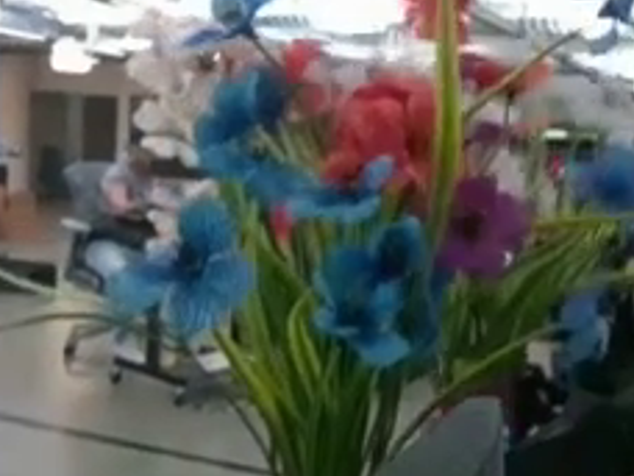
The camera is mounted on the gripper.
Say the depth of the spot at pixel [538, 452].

I'd say 44.8 centimetres.

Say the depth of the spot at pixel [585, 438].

I'd say 45.0 centimetres.

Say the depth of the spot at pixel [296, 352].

I'd say 28.8 centimetres.

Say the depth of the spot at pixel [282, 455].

I'd say 30.0 centimetres.

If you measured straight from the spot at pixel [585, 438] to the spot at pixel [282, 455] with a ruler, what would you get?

Roughly 21.5 centimetres.

